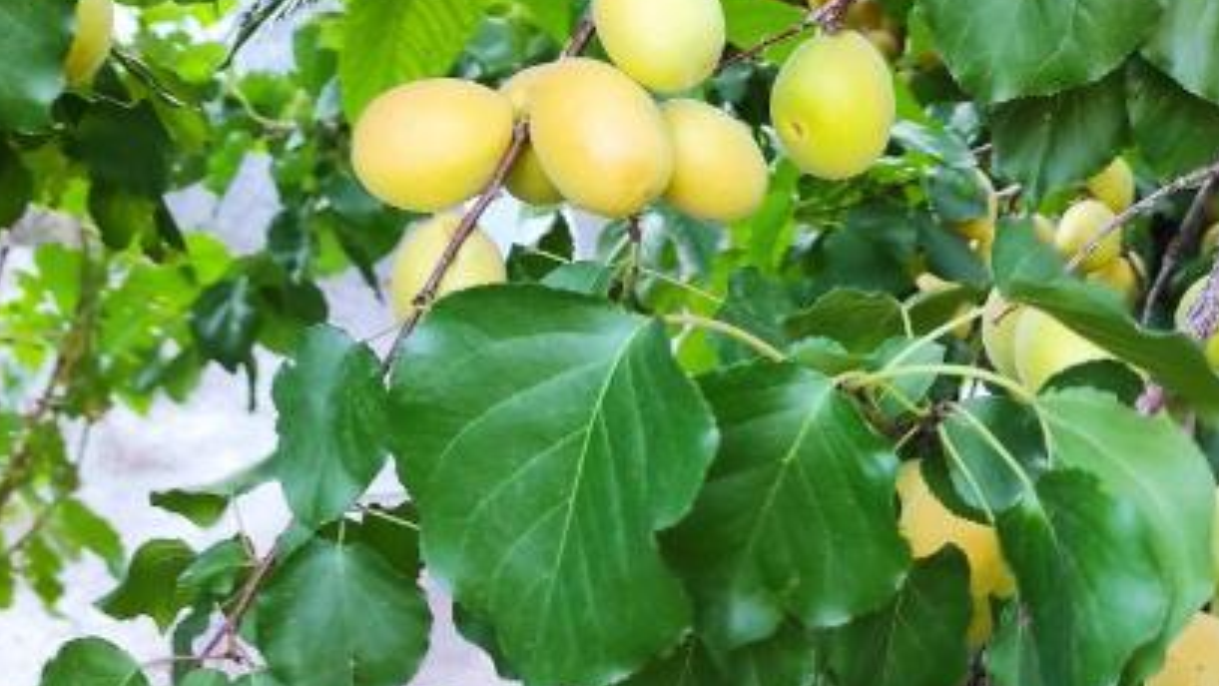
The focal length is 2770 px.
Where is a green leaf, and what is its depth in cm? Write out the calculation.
Position in the image: (552, 474)
Edge pixels: (501, 289), (606, 678)
Span in pixels = √((606 − 501)² + (678 − 289)²) = 403 px
Physical span ≈ 7.5 cm
Distance = focal length × physical span / span in pixels = 2770 × 7.5 / 403 = 51.6 cm
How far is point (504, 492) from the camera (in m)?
0.517
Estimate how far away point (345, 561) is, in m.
0.553
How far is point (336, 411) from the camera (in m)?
0.542
